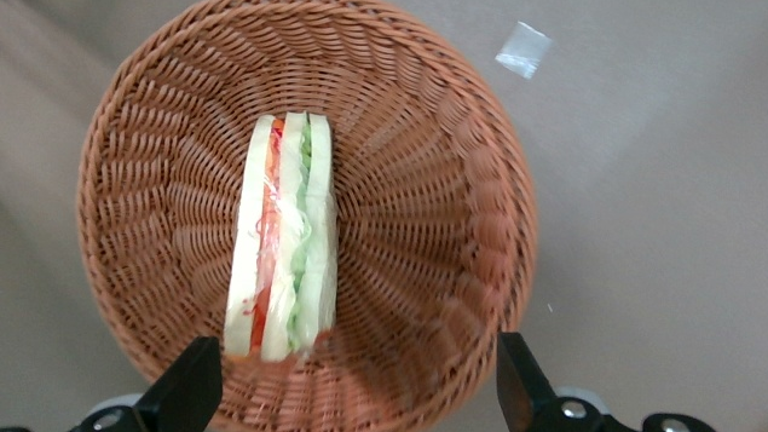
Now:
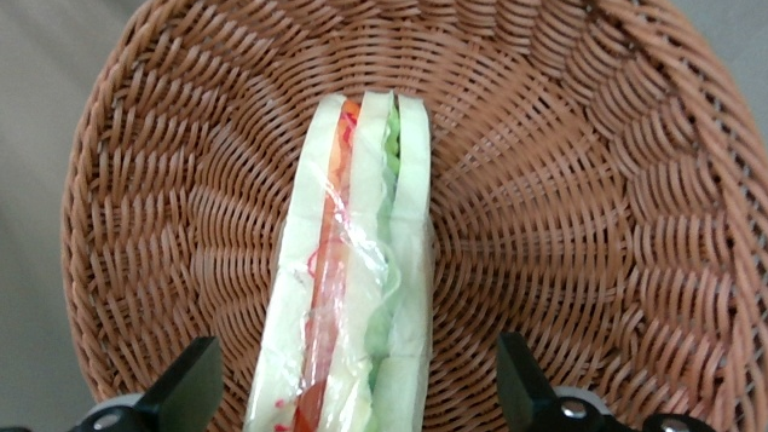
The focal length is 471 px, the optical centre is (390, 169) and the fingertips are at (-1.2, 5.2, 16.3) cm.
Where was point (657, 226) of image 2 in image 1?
[478, 189]
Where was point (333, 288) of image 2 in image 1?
[271, 238]
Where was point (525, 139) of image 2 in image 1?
[396, 137]
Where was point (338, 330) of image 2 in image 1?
[276, 261]
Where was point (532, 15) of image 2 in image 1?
[392, 58]
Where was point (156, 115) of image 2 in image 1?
[139, 135]
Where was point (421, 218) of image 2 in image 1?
[324, 194]
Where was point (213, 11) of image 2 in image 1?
[176, 61]
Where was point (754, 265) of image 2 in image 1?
[514, 208]
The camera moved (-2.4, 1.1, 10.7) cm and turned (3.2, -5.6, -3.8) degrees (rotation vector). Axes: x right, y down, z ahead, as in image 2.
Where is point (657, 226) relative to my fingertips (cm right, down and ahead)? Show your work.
Same point in image 1: (478, 189)
Lens distortion: small
With the camera's turn undone = (478, 189) rotated by (-3.2, 5.6, 3.8) degrees = (525, 224)
Parallax in x = 525 - 657 = -132 px
Pixels from centre = 525 - 390 = 135 px
Depth = (focal length × move right - pixels from centre × move ahead) / parallax = (471 × (-2.4) - 135 × 10.7) / (-132) = (-1130.4 - 1444.5) / (-132) = -2574.9 / (-132) = 19.5 cm
Right of the camera = (x - centre x) × depth / focal length = (657 - 390) × 19.5 / 471 = 11.1 cm
Down from the camera = (y - centre y) × depth / focal length = (226 - 169) × 19.5 / 471 = 2.4 cm
From the fingertips = (right, down, depth) - fingertips = (11.1, 2.4, 19.5) - (-1.2, 5.2, 16.3) = (12.3, -2.8, 3.2) cm
Is that point where the fingertips would close? no
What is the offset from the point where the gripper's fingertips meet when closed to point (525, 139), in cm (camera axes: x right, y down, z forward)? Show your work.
Same point in image 1: (396, 137)
Lens distortion: small
With the camera's turn undone = (396, 137) rotated by (-3.2, 5.6, 3.8) degrees = (443, 165)
Parallax in x = 443 - 525 = -82 px
Pixels from centre = 443 - 390 = 53 px
Depth = (focal length × move right - pixels from centre × move ahead) / parallax = (471 × (-2.4) - 53 × 10.7) / (-82) = (-1130.4 - 567.1) / (-82) = -1697.5 / (-82) = 20.7 cm
Right of the camera = (x - centre x) × depth / focal length = (525 - 390) × 20.7 / 471 = 5.9 cm
Down from the camera = (y - centre y) × depth / focal length = (139 - 169) × 20.7 / 471 = -1.3 cm
From the fingertips = (right, down, depth) - fingertips = (5.9, -1.3, 20.7) - (-1.2, 5.2, 16.3) = (7.1, -6.5, 4.4) cm
Is that point where the fingertips would close? no
